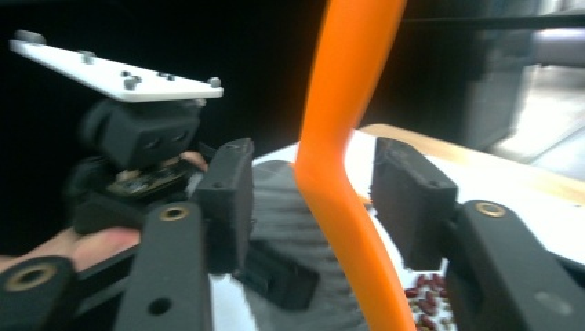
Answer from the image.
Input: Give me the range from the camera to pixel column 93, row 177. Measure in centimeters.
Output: Looks like 15.4 centimeters.
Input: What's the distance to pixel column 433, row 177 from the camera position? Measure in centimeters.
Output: About 7.8 centimeters from the camera.
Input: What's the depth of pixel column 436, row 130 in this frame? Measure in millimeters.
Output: That's 1472 millimeters.
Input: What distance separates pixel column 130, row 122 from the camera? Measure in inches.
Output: Looks like 5.8 inches.
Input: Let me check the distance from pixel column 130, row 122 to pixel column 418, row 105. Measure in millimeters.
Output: Around 1430 millimeters.
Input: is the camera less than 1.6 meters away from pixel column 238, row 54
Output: Yes.
